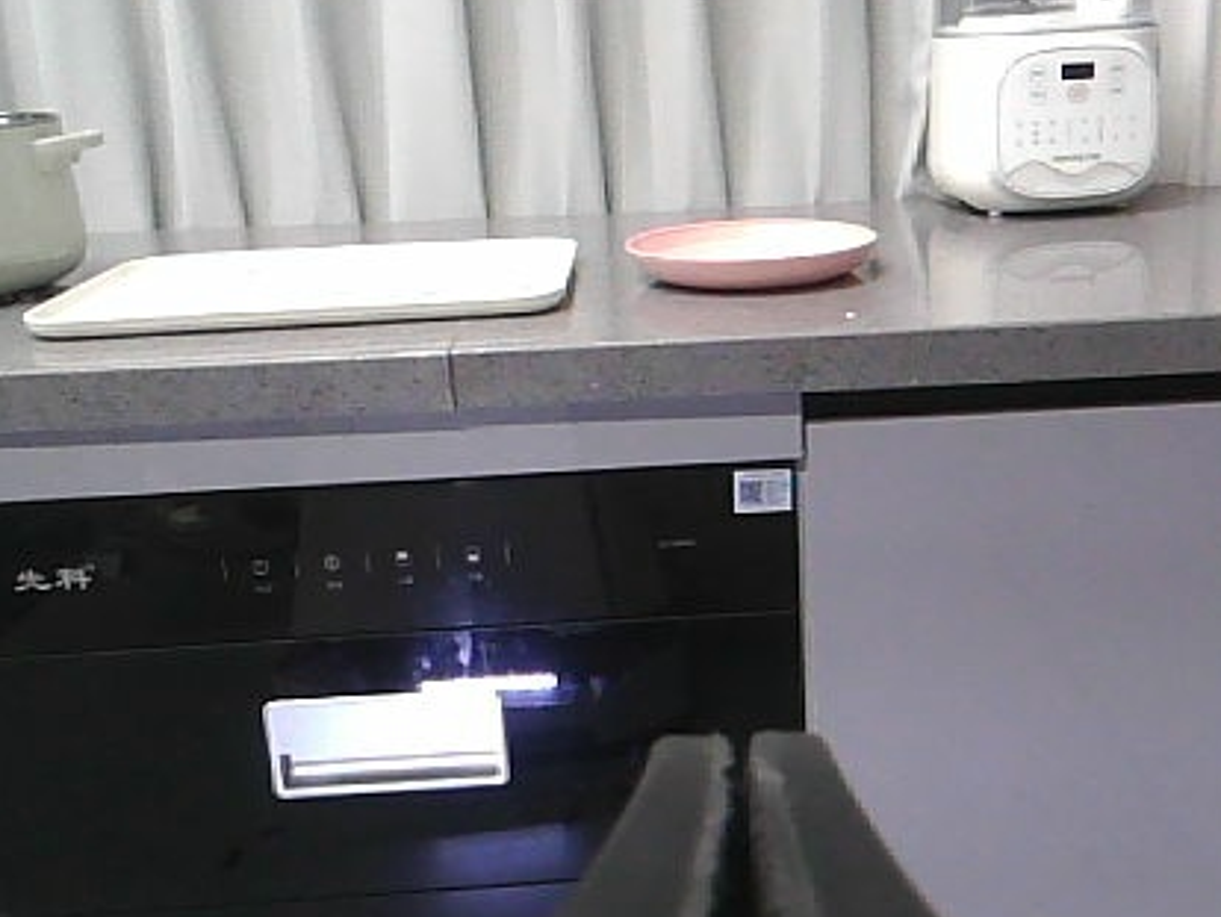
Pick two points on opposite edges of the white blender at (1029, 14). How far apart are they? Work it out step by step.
Real size ~ 19.1 cm
Opposite edges: (939, 14), (1148, 14)
Size in the image = 1148 - 939 = 209 px
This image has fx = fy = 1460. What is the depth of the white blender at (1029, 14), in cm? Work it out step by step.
Distance from the camera = focal length * real size / size in the image = 1460 * 19.1 / 209 = 133.4 cm
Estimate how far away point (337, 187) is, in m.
1.520
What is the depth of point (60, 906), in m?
1.063
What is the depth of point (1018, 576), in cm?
101.0
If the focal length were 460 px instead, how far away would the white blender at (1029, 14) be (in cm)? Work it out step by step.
Distance from the camera = focal length * real size / size in the image = 460 * 19.1 / 209 = 42.0 cm
